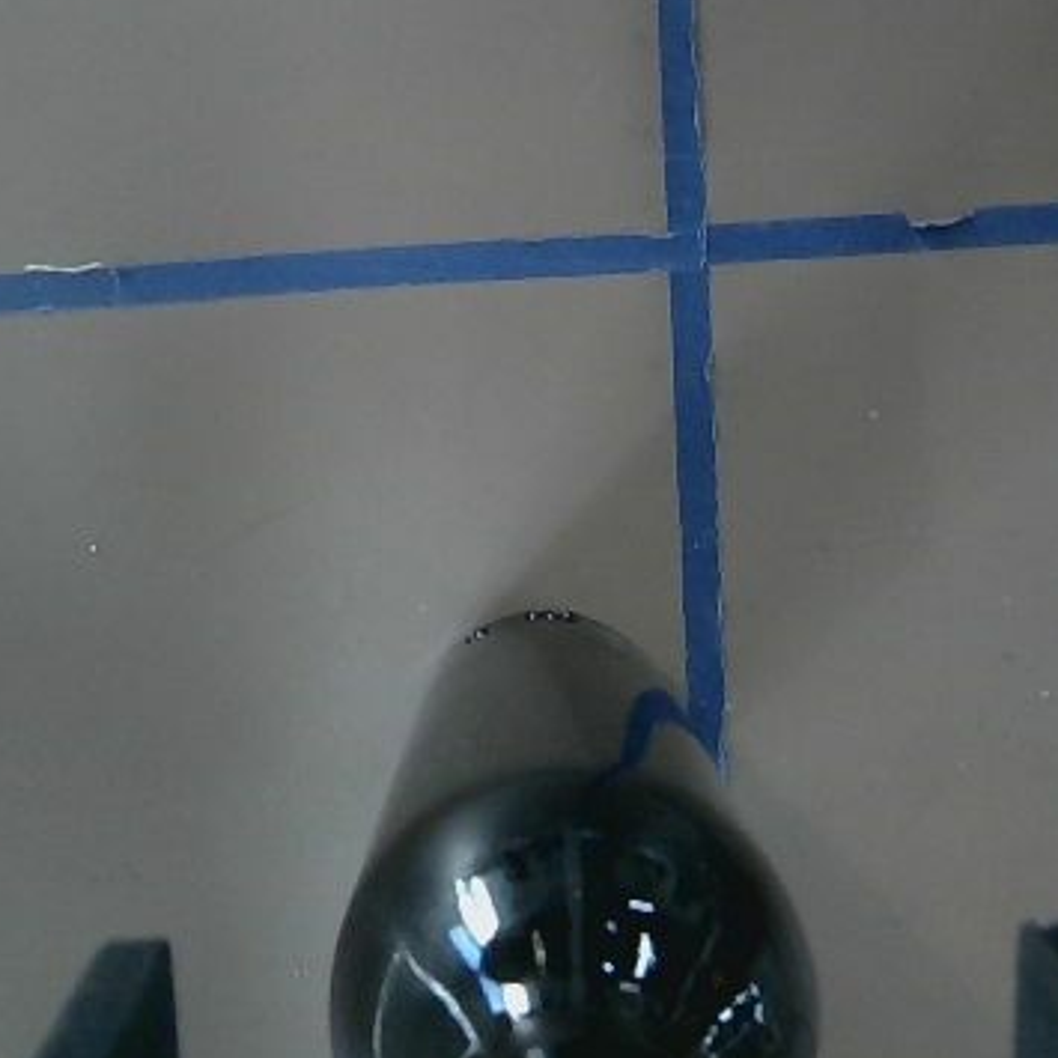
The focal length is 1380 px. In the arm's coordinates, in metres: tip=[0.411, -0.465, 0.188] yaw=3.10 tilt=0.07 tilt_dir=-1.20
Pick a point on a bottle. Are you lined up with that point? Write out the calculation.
Bottle: at (573, 976)
Spot straight below the gripper: (578, 875)
Offset right in the picture ≈ -0.001 m
Offset up in the picture ≈ -0.010 m
Picture right, in the arm's axes = (cos(yaw), sin(yaw)) = (cos(3.10), sin(3.10)) = (-0.999, 0.042)
Picture up, in the arm's axes = (-sin(yaw), cos(yaw)) = (-0.042, -0.999)
Move = offset right × picture right + offset up × picture up = -0.001 × (-0.999, 0.042) + (-0.010) × (-0.042, -0.999) = (0.001, 0.010) m
Target = tip + move = (0.411, -0.465) + (0.001, 0.010) = (0.412, -0.455) m
Length of the move = √(0.001² + 0.010²) = 0.010 m
Lined up (within 0.02 m)? 0.010 < 0.02, so yes
